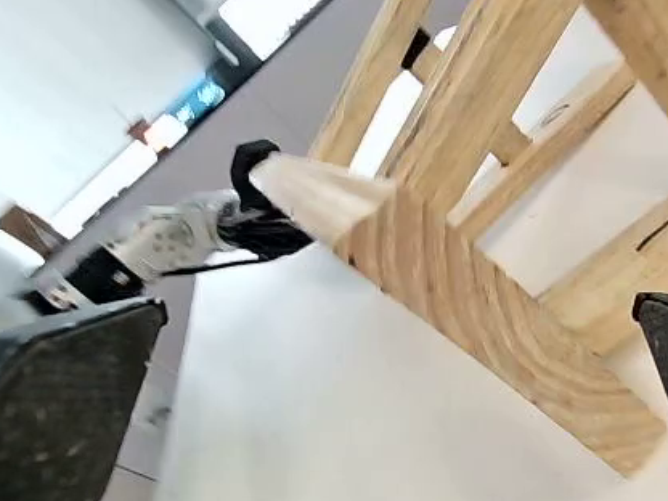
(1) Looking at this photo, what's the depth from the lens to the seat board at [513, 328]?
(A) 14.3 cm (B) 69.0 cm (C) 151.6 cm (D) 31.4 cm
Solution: A
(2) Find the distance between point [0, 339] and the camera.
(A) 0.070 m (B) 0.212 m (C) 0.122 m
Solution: A
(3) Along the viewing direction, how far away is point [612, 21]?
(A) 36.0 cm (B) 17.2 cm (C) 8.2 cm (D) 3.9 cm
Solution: B
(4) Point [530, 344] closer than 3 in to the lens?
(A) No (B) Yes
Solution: A
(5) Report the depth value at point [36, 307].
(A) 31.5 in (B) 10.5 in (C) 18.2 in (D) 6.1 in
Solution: C
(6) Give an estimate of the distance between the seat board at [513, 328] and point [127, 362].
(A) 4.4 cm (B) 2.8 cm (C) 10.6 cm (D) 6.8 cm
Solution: C
